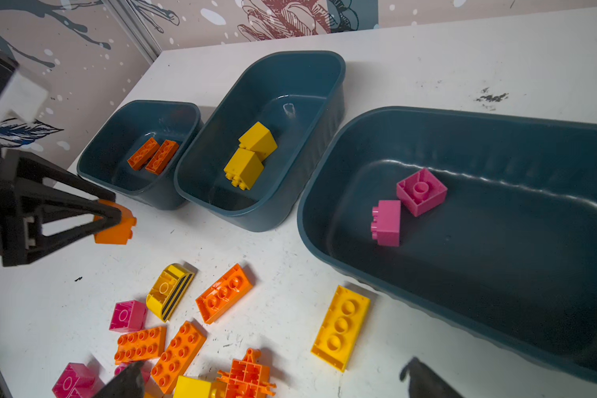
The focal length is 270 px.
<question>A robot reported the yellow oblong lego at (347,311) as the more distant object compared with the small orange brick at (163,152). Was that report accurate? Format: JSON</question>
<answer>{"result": "no"}</answer>
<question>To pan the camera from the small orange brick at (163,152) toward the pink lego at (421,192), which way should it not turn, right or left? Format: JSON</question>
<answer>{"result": "left"}</answer>
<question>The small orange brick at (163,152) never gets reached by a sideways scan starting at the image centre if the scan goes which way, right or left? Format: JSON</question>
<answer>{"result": "right"}</answer>
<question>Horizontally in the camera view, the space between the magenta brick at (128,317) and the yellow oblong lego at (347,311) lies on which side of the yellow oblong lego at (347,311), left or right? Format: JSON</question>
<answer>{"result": "left"}</answer>
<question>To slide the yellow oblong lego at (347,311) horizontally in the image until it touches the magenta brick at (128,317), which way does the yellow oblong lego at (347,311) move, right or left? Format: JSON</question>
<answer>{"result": "left"}</answer>
